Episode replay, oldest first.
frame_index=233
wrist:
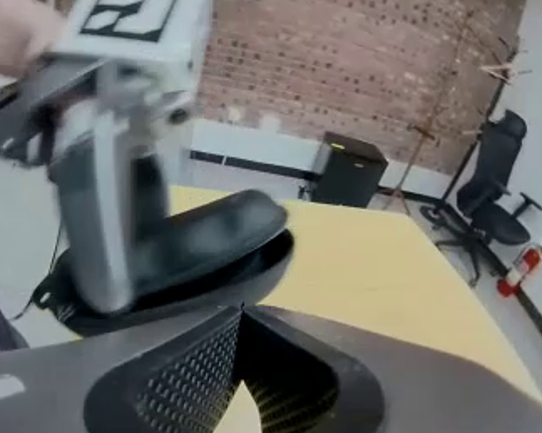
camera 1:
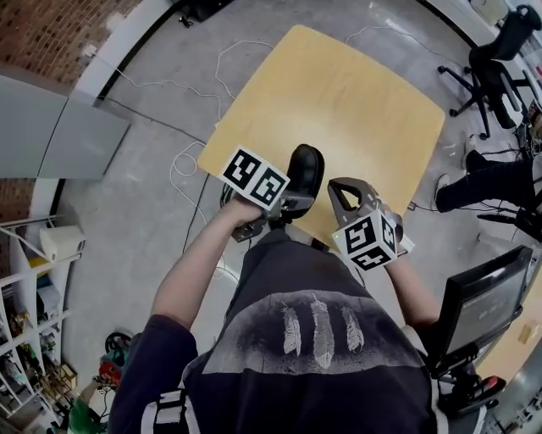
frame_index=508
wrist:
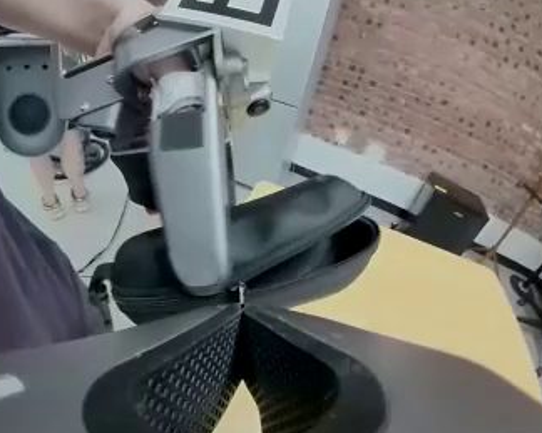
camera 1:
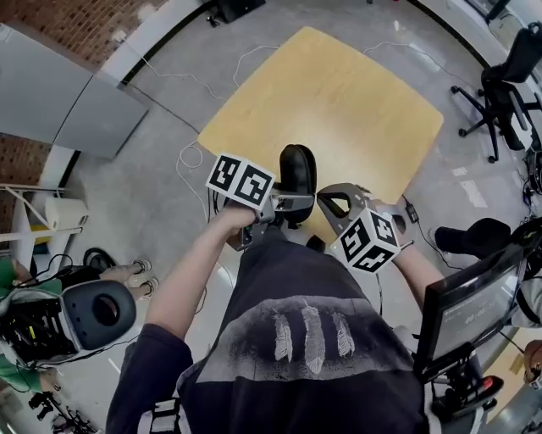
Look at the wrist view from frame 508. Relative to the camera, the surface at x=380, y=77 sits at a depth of 1.51 m.
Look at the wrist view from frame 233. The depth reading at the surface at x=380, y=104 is 1.79 m.
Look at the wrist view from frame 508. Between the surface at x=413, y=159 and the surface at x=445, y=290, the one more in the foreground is the surface at x=445, y=290.
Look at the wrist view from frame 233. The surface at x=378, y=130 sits 1.93 m from the camera.
